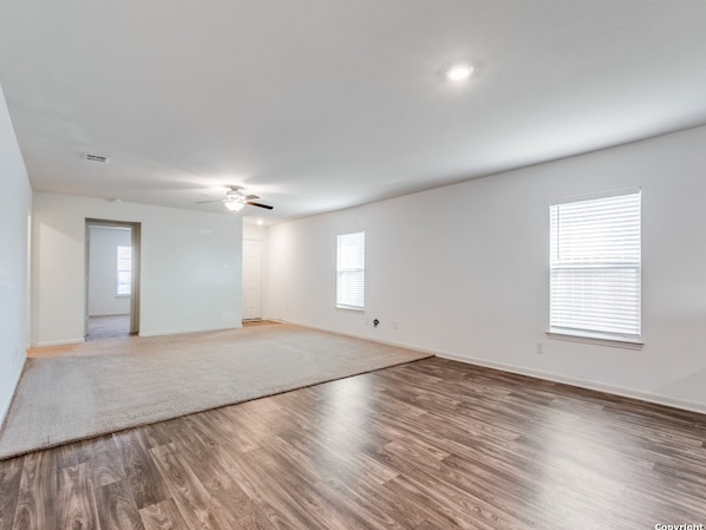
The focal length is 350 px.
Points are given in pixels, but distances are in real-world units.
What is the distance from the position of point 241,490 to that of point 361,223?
5188mm

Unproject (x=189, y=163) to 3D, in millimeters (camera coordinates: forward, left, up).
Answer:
(4157, 1939, 1207)

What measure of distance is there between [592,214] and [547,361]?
174cm

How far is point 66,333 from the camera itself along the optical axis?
597cm

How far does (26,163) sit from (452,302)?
18.8ft

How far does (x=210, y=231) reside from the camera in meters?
7.50

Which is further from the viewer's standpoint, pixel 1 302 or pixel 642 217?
pixel 642 217

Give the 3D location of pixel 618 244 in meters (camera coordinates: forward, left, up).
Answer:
(3.59, -2.75, 0.21)

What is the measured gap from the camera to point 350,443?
2543 millimetres

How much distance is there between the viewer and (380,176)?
15.4 ft

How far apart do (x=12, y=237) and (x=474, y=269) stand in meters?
5.11

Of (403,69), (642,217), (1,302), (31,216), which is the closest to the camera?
(403,69)

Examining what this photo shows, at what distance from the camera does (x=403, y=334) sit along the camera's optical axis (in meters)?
5.84

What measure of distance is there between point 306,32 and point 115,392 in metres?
3.71

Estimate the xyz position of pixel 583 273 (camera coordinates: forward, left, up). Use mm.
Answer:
(3835, -2547, -90)

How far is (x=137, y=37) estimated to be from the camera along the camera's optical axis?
1.96 meters

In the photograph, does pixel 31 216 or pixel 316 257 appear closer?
pixel 31 216

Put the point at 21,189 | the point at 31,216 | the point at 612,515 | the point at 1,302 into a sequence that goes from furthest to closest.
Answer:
the point at 31,216 > the point at 21,189 > the point at 1,302 > the point at 612,515

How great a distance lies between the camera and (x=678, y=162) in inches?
127

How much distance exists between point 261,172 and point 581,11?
3626 millimetres

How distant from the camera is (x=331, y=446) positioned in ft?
8.18

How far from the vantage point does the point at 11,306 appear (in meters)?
3.36
